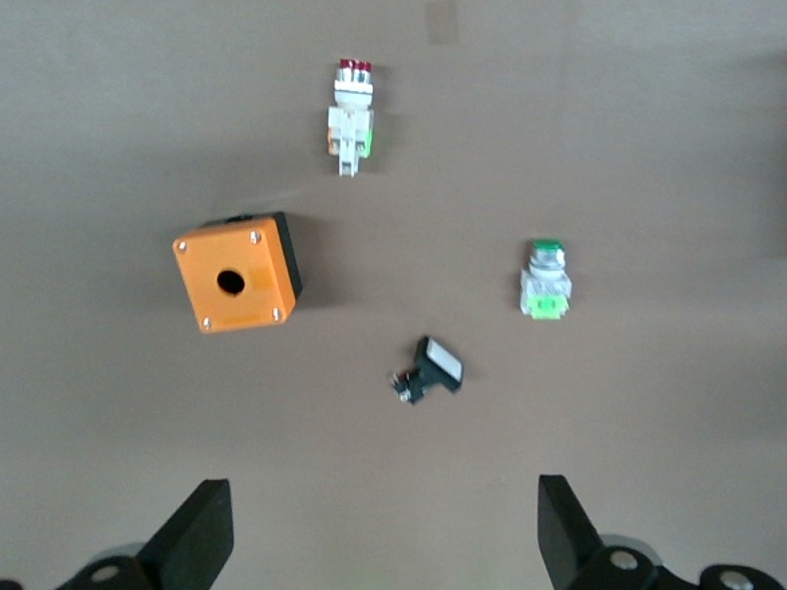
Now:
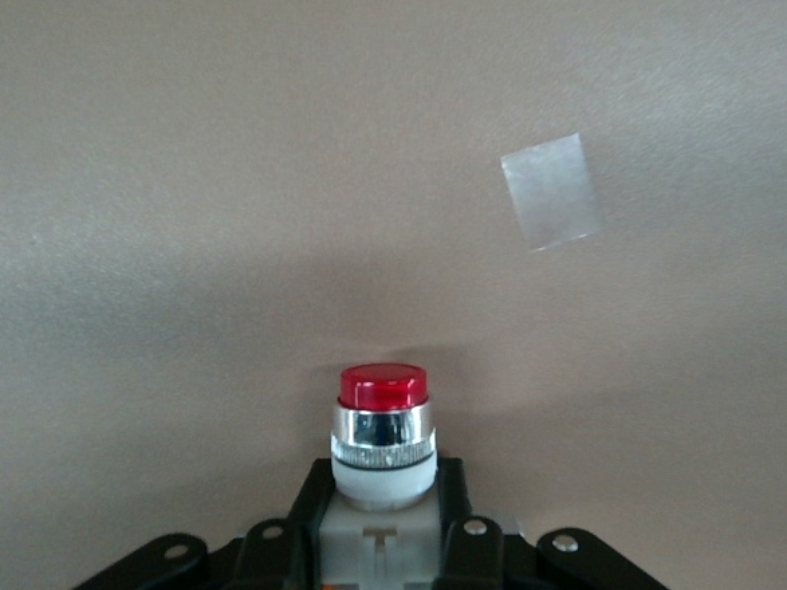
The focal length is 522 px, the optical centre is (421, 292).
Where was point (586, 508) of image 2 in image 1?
[431, 159]
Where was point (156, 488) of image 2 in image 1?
[266, 113]
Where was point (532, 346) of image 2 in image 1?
[422, 85]
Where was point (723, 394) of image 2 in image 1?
[492, 122]
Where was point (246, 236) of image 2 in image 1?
[319, 14]
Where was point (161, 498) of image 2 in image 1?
[268, 117]
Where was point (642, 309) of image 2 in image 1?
[467, 79]
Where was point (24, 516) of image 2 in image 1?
[214, 114]
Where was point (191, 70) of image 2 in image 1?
out of view
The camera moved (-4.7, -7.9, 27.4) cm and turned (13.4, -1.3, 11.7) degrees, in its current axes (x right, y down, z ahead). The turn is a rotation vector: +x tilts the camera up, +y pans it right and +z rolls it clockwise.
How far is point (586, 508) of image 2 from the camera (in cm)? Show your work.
In image 1: (431, 159)
Lens distortion: small
Without the rotation = (431, 159) rotated by (-13.4, 1.3, -11.7) degrees = (428, 283)
Disparity in y = 283 - 508 = -225 px
Pixels from centre = 283 - 292 = -9 px
Depth = (focal length * move down - pixels from centre * move ahead) / disparity = (522 * (-7.9) - (-9) * 27.4) / (-225) = (-4123.8 - (-246.6)) / (-225) = -3877.2 / (-225) = 17.2 cm
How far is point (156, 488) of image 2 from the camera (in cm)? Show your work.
In image 1: (266, 113)
Lens distortion: small
Without the rotation = (266, 113) rotated by (-13.4, 1.3, -11.7) degrees = (266, 273)
Disparity in y = 273 - 488 = -215 px
Pixels from centre = 273 - 292 = -19 px
Depth = (focal length * move down - pixels from centre * move ahead) / disparity = (522 * (-7.9) - (-19) * 27.4) / (-215) = (-4123.8 - (-520.6)) / (-215) = -3603.2 / (-215) = 16.8 cm
